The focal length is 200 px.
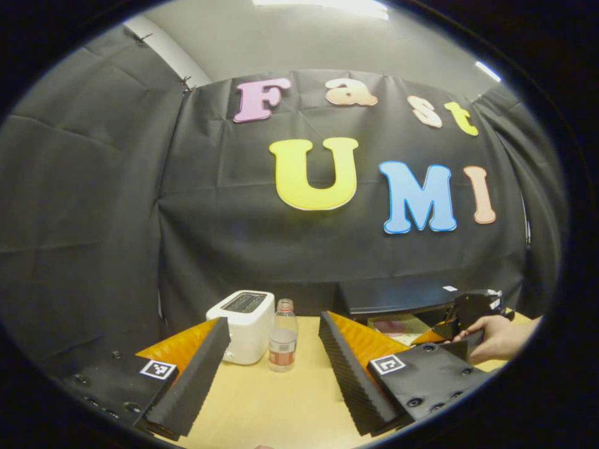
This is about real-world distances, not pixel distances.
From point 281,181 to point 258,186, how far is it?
9.2 centimetres

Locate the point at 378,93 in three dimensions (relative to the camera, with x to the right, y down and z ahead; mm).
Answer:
(457, -775, 780)

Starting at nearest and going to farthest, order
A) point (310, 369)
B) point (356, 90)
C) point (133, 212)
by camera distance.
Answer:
point (310, 369) → point (133, 212) → point (356, 90)

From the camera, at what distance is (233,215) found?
739mm

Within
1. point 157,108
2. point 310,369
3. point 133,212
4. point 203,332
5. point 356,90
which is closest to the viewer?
point 203,332

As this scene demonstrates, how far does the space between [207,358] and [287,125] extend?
0.925 m

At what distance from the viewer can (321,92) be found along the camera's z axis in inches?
32.01

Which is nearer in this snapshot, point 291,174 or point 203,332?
point 203,332

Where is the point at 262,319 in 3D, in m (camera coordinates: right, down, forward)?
(-0.079, 0.252, 0.411)

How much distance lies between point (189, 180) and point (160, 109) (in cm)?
50.6

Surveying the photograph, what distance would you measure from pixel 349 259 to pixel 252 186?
482mm

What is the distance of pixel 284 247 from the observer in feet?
2.384

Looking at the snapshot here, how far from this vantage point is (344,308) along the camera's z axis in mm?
416

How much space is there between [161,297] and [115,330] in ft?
1.119

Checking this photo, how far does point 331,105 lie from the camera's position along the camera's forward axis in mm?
793

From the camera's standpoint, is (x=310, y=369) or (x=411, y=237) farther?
(x=411, y=237)

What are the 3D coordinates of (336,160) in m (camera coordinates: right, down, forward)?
(0.153, -0.284, 0.745)

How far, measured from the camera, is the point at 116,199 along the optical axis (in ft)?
1.526

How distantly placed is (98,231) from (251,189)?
0.591 metres

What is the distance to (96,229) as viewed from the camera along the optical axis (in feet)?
1.223

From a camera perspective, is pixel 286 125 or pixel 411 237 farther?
pixel 286 125

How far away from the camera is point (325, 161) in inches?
29.87

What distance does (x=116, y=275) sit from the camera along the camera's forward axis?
1.398 ft
